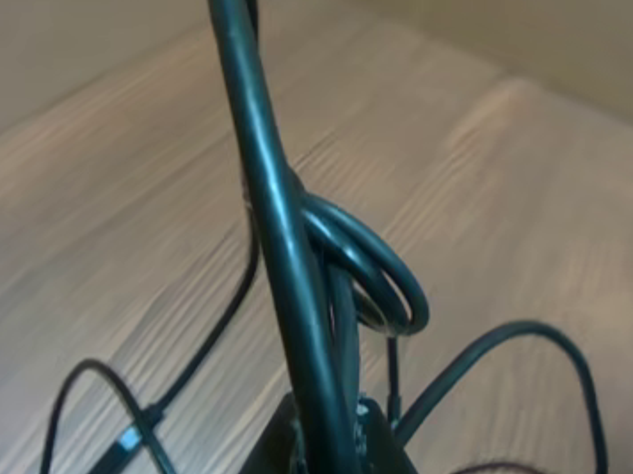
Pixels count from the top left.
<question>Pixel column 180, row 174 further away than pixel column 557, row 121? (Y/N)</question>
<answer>N</answer>
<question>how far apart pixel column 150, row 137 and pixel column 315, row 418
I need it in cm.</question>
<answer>58.4 cm</answer>
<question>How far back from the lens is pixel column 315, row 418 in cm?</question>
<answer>7.9 cm</answer>
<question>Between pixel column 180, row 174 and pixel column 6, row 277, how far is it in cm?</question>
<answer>18.6 cm</answer>
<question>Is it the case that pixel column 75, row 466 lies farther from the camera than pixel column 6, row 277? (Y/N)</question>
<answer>N</answer>
